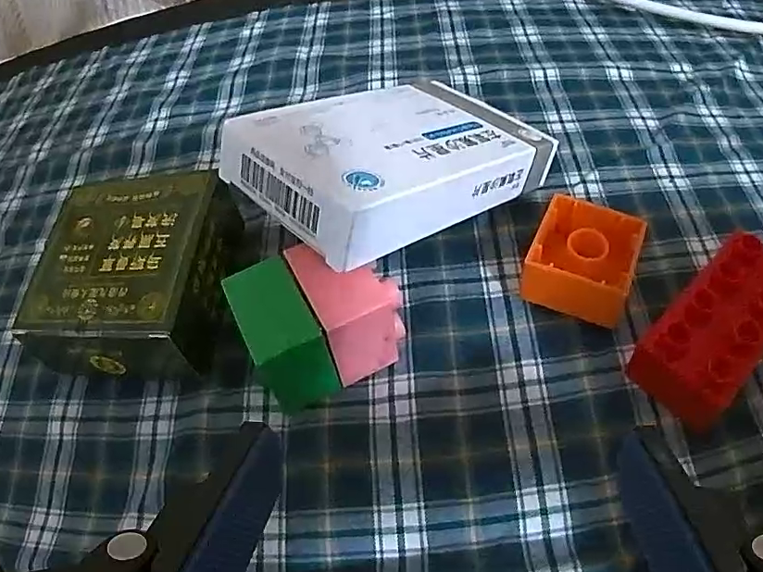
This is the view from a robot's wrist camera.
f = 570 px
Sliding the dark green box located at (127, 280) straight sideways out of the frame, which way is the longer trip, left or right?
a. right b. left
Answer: a.
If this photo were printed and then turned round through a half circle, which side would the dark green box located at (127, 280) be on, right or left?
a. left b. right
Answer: b.
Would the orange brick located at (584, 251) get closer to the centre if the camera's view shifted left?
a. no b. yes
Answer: a.
